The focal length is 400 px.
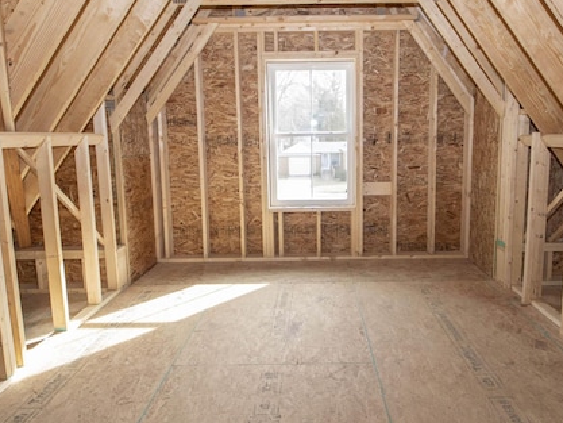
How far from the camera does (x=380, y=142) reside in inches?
187

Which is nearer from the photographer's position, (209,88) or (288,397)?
(288,397)

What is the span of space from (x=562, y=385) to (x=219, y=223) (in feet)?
12.7

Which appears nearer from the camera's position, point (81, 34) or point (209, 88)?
point (81, 34)

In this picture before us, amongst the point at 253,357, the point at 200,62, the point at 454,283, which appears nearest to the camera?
the point at 253,357

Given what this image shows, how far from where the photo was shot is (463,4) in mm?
2918

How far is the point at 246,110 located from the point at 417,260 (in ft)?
8.99

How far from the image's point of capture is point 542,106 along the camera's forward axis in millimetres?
2990

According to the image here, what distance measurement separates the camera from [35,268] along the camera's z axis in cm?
438

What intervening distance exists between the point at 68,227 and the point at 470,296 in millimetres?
3939

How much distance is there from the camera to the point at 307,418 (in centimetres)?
219

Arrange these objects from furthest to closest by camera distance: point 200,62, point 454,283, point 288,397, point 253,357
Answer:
point 200,62 > point 454,283 > point 253,357 > point 288,397

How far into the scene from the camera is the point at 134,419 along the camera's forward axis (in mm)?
2310

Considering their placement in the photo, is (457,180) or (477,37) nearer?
(477,37)

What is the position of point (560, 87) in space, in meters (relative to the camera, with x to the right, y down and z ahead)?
(1.95, -0.87, 2.58)

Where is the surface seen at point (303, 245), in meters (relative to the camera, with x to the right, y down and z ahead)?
(0.29, 0.41, 5.14)

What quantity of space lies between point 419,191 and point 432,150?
1.71 feet

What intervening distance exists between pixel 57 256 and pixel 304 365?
77.1 inches

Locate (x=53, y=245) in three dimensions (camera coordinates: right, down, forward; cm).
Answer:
(-162, 23, 314)

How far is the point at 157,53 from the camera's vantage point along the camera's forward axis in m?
4.13

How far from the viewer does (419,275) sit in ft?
14.0

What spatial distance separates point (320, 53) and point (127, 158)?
240 cm

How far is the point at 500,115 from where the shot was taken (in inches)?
142
